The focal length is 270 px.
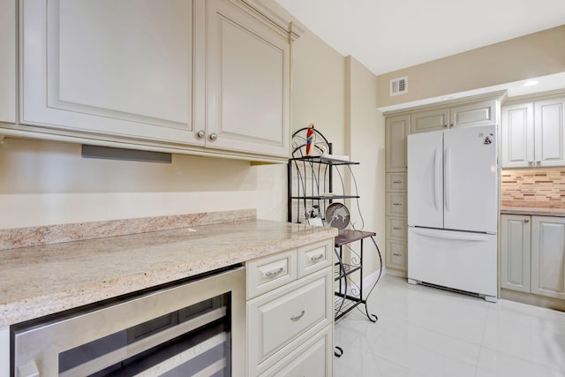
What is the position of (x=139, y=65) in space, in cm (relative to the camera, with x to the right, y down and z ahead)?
(-56, -48, 106)

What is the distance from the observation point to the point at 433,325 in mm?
2301

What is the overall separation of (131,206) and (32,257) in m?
0.44

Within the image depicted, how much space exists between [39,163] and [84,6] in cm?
61

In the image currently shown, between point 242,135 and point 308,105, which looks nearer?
point 242,135

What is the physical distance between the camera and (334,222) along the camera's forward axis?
2.24 meters

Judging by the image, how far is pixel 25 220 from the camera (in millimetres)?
1029

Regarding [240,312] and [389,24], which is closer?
[240,312]

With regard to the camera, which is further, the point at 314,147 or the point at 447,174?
the point at 447,174

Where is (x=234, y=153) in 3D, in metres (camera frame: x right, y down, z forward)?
(-0.26, -0.19, 1.44)

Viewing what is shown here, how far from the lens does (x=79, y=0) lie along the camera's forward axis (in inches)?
35.9

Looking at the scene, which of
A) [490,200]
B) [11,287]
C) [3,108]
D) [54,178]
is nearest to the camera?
[11,287]

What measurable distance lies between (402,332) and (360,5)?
2641 mm

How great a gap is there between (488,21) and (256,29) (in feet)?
7.11

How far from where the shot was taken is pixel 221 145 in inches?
52.8

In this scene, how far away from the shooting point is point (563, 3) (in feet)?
6.86

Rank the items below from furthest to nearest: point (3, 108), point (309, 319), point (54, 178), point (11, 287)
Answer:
point (309, 319) > point (54, 178) > point (3, 108) > point (11, 287)

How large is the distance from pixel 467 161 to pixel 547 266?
1.22 meters

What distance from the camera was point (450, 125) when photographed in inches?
123

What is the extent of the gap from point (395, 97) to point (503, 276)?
227 centimetres

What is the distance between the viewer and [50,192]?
1.08 m

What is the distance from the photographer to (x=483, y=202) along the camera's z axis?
2.72 meters

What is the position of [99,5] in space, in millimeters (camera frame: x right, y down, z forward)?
(-651, -649, 958)
